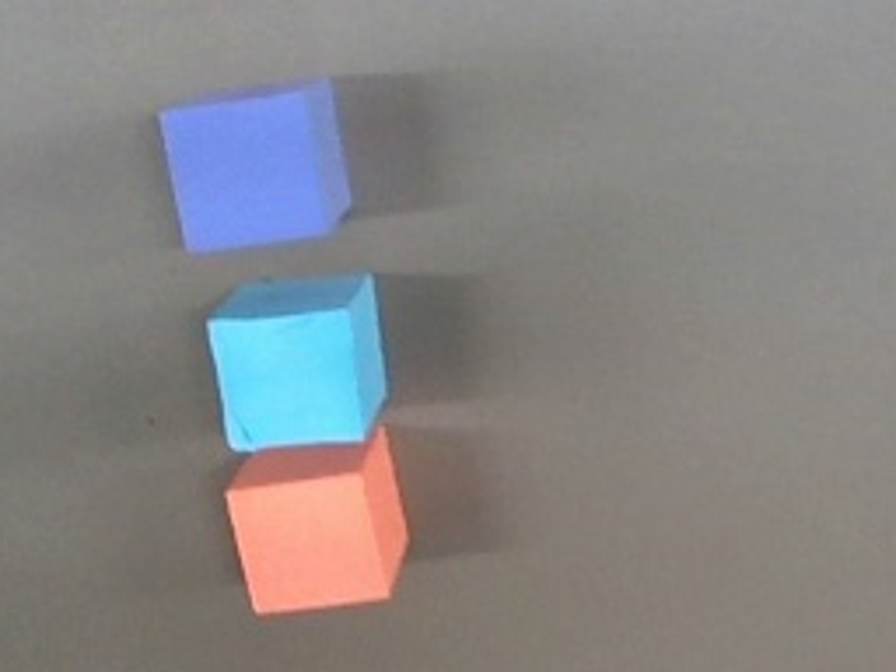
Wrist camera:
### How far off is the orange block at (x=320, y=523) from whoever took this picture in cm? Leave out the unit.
59.7

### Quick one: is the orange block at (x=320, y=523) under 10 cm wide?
Yep

